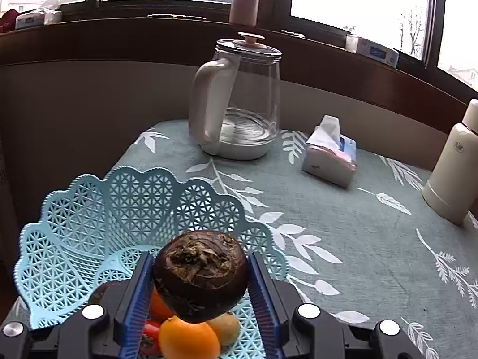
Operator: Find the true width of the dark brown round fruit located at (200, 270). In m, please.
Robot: 0.040 m
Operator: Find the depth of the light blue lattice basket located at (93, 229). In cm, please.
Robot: 24.7 cm
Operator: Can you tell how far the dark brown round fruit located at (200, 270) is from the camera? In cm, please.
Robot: 10.4 cm
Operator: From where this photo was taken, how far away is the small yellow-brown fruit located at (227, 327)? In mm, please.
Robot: 181 mm
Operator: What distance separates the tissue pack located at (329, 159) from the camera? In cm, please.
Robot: 42.3 cm
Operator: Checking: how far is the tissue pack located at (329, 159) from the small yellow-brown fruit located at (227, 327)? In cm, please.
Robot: 34.8 cm
